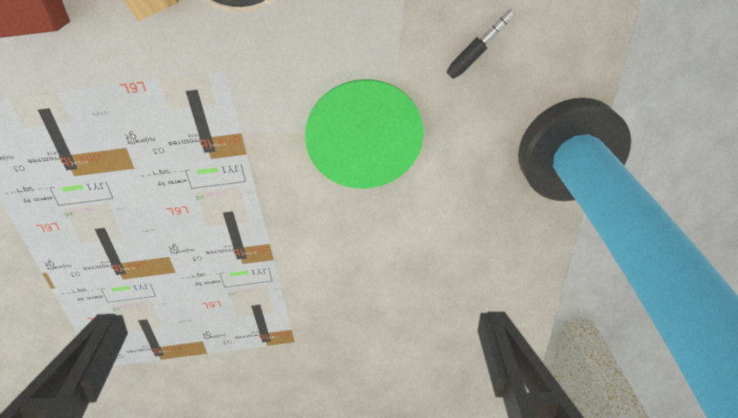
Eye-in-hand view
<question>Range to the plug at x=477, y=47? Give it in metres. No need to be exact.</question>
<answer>0.40 m.</answer>
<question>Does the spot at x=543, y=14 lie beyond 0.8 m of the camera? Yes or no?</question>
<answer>No</answer>
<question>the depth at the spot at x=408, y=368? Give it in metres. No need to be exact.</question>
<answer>It's about 0.61 m away.</answer>
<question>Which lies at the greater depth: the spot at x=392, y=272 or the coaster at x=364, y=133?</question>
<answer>My answer is the spot at x=392, y=272.</answer>
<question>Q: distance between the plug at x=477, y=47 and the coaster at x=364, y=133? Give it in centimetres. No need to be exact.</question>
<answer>It's about 11 cm.</answer>
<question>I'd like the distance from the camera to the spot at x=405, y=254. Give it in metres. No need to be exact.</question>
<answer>Close to 0.52 m.</answer>
